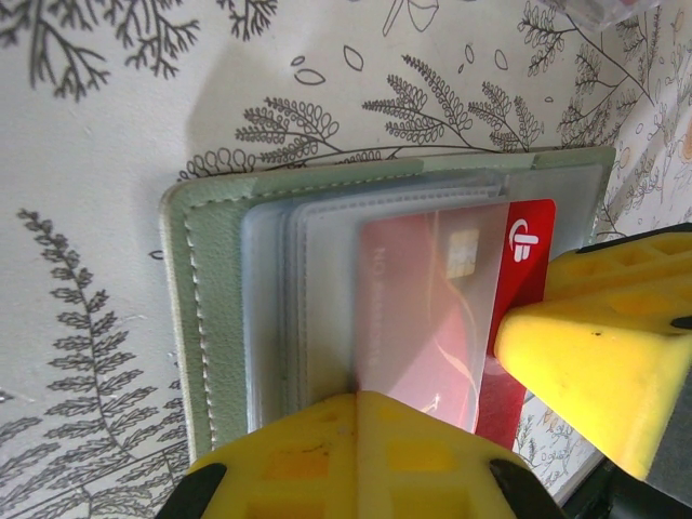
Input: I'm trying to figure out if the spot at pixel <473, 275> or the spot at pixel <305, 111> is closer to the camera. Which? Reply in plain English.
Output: Of the spot at pixel <473, 275> and the spot at pixel <305, 111>, the shallower in depth is the spot at pixel <305, 111>.
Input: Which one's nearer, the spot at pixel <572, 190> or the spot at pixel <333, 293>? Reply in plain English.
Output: Of the spot at pixel <572, 190> and the spot at pixel <333, 293>, the one in front from the camera's view is the spot at pixel <333, 293>.
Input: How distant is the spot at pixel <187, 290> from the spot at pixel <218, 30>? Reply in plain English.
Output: The distance from the spot at pixel <218, 30> to the spot at pixel <187, 290> is 1.6 in.
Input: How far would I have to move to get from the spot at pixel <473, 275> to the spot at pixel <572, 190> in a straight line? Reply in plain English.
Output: As the crow flies, the spot at pixel <473, 275> to the spot at pixel <572, 190> is 2.5 in.
